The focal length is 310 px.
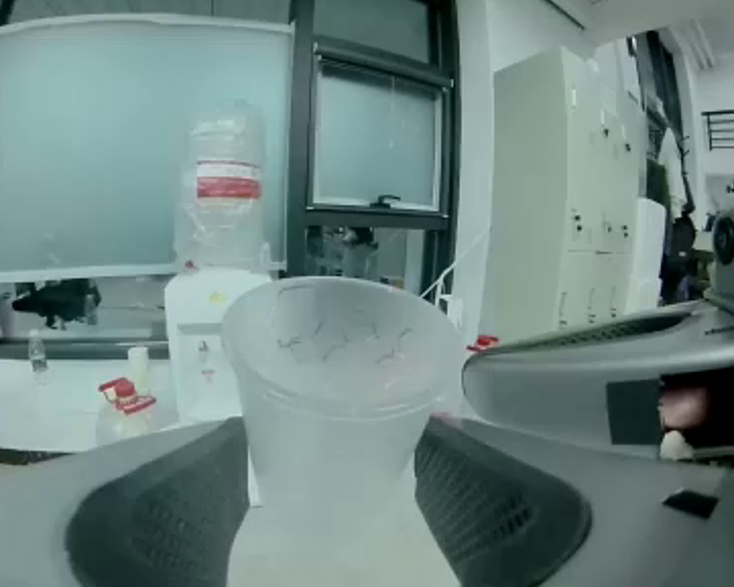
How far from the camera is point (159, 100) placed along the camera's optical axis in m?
0.996

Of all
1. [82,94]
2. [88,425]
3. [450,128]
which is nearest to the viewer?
[88,425]

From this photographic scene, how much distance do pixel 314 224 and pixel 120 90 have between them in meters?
1.077

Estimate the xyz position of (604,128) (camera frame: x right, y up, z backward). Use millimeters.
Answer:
(1150, 751, -1164)

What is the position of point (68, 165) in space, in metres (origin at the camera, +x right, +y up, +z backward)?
(-1.255, 0.530, -0.879)

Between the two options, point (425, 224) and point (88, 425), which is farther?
point (425, 224)

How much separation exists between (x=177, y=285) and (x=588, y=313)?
1.690 meters

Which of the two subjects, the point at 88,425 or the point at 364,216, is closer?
the point at 88,425

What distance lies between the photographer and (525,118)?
4.018 ft

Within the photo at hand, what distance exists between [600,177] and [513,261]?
571mm

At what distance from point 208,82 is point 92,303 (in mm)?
1189

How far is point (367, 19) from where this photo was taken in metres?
1.359

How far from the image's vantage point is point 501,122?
135.4 centimetres

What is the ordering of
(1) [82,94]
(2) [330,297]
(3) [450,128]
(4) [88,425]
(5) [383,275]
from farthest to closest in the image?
(5) [383,275] → (3) [450,128] → (1) [82,94] → (4) [88,425] → (2) [330,297]

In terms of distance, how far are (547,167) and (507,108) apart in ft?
1.293

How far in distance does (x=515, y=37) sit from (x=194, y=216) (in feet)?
6.361

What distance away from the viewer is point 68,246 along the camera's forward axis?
37.72 inches

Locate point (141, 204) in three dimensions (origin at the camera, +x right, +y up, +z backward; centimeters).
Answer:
(-96.2, 37.6, -107.4)

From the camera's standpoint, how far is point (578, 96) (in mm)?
1060

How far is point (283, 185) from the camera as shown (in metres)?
1.340

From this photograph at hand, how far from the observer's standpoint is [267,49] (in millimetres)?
1141

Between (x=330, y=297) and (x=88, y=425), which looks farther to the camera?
(x=88, y=425)

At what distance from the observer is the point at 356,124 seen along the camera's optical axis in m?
1.406
